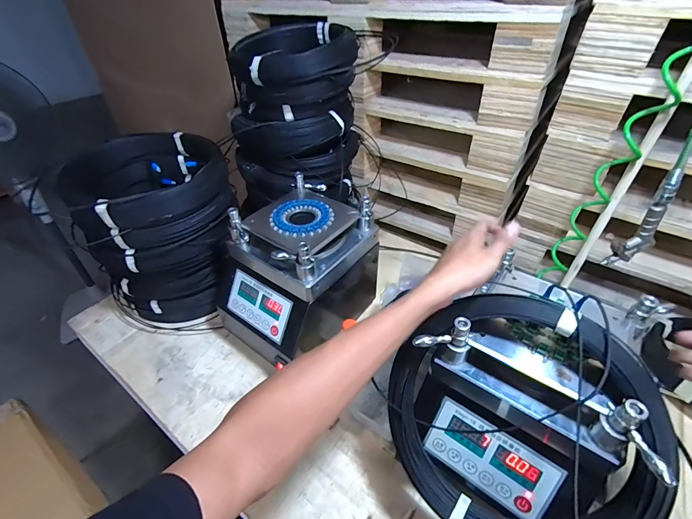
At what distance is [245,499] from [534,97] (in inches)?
35.04

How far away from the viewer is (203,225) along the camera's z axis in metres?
0.69

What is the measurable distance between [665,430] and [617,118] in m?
0.61

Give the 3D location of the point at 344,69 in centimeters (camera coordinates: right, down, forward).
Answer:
(-0.4, -44.5, 79.6)

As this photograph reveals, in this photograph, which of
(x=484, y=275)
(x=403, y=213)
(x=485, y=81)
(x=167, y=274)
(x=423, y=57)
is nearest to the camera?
(x=484, y=275)

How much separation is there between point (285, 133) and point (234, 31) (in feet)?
2.02

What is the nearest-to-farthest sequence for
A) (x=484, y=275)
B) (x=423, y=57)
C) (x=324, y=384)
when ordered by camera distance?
1. (x=324, y=384)
2. (x=484, y=275)
3. (x=423, y=57)

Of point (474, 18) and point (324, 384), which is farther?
point (474, 18)

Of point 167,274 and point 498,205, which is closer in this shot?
point 167,274

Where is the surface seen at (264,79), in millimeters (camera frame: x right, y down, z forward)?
(-183, -404, 764)

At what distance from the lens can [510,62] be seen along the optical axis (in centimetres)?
74.8

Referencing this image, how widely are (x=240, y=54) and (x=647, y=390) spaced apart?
996 mm

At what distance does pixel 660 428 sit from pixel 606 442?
54mm

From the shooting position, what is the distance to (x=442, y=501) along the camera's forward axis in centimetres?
42.0

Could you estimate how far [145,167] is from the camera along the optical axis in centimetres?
82.2

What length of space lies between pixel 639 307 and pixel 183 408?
755mm

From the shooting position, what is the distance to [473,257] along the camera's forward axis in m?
0.40

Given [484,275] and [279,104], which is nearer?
[484,275]

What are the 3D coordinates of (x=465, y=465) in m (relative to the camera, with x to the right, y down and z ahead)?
(0.159, 0.274, 0.453)

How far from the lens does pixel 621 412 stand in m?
0.34

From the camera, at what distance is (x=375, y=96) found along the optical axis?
1031 millimetres

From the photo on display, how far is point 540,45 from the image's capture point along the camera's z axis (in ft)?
2.28

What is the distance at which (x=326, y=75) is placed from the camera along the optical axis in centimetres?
77.9
